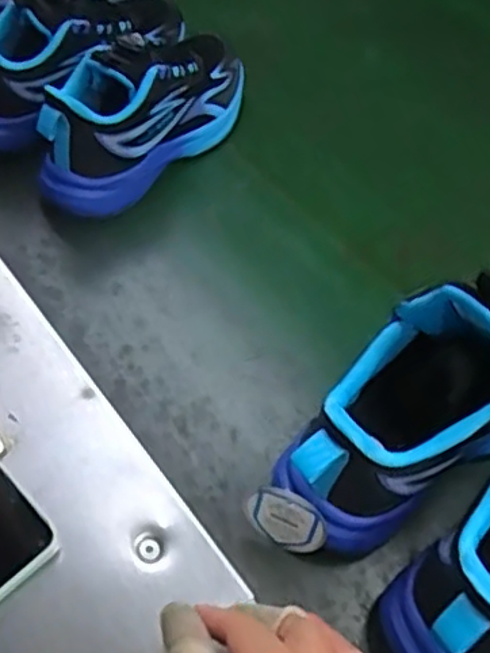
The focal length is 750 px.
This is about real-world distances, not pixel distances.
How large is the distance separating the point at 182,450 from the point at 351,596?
134 millimetres

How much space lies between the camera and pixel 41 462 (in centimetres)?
45.4

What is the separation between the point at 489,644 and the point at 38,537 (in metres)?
0.23

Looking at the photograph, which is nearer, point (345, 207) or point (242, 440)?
point (242, 440)

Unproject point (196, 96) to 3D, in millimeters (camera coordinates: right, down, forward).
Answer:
(-41, -194, 629)

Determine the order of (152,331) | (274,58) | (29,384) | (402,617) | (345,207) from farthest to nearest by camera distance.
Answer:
(274,58), (345,207), (152,331), (29,384), (402,617)

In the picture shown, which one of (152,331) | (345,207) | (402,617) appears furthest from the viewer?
(345,207)

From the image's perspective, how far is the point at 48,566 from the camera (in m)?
0.42

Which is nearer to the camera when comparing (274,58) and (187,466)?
(187,466)

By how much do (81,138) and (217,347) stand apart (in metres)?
0.18

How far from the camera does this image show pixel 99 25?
61.5 cm

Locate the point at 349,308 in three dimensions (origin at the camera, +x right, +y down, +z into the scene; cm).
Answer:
(7.9, -1.4, 59.2)

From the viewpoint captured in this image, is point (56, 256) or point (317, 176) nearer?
point (56, 256)

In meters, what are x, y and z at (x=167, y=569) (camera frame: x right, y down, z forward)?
(-0.044, 0.137, 0.428)

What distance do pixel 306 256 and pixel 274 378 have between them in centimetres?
12.5

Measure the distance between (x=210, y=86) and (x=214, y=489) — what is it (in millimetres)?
358

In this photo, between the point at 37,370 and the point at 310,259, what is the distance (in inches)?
9.67

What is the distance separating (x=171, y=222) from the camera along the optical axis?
0.62 metres

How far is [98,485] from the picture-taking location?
44.6 cm

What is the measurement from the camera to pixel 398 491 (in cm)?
42.0

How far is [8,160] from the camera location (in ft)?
2.17

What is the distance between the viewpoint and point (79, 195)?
0.58 metres

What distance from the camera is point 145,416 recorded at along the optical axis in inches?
19.86
